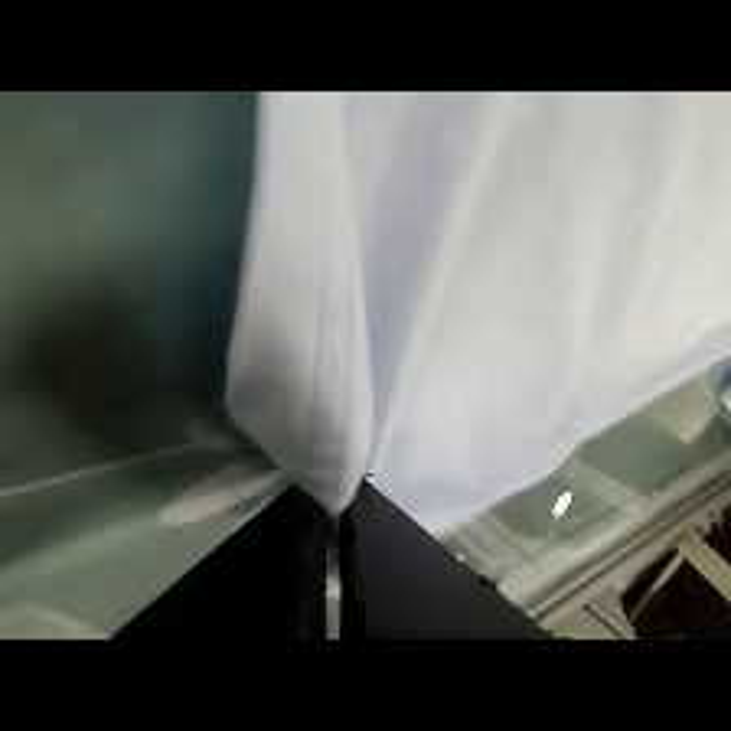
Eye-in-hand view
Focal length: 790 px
i need the depth for the spot at pixel (70, 122)
[1] 0.172 meters [2] 0.083 meters
[2] 0.083 meters
Range to the spot at pixel (31, 239)?
[1] 0.879 meters [2] 0.409 meters [3] 0.088 meters [4] 0.190 meters
[3] 0.088 meters
The spot at pixel (44, 239) is how far from the camera?
[1] 0.308 meters [2] 0.166 meters [3] 0.089 meters
[3] 0.089 meters
how about the spot at pixel (24, 197), is it farther than 0.1 meters from the camera
[1] No [2] Yes
[1] No
What distance is there between the spot at pixel (31, 239) and the spot at pixel (70, 122)?
0.014 meters
From this vantage point, how far off is the spot at pixel (37, 197)?
[1] 0.060 meters [2] 0.174 meters [3] 0.086 meters [4] 0.122 meters
[3] 0.086 meters
